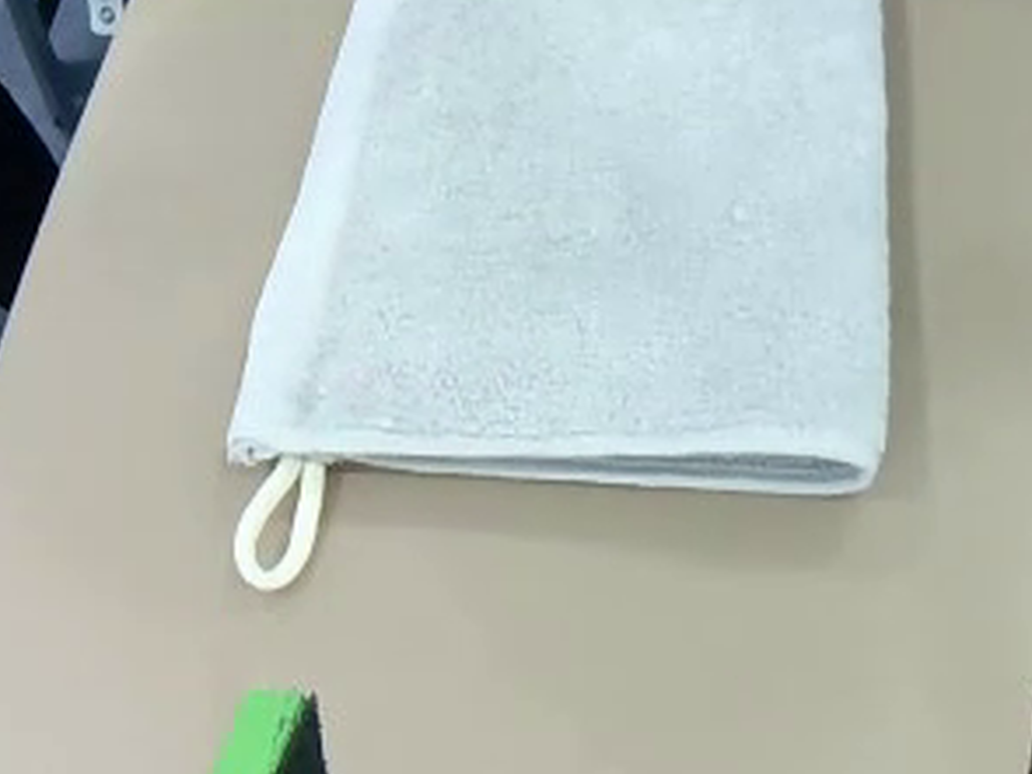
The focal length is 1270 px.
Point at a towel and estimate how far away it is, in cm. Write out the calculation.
Position in the image: (585, 243)
Edge pixels: (320, 128), (883, 116)
Apparent size = √((883 - 320)² + (128 - 116)²) = 563 px
True size ≈ 17.6 cm
Depth = focal length × true size / apparent size = 1270 × 17.6 / 563 = 39.7 cm
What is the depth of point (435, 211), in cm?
37.1
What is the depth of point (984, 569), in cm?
31.6
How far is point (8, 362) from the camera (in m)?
0.353
